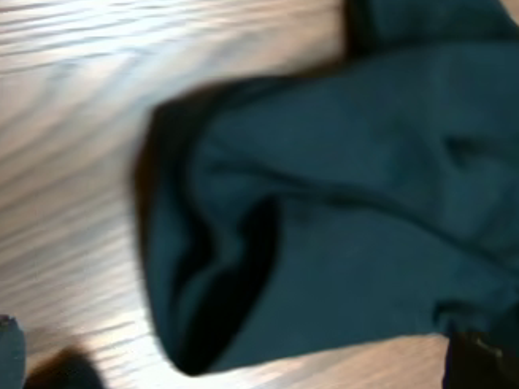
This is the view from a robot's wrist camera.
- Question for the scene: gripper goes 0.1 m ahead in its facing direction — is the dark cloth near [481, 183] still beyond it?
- Yes
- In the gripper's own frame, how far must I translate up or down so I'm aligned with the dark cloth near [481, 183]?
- 0.076 m down
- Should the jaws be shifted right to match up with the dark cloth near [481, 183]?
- Yes
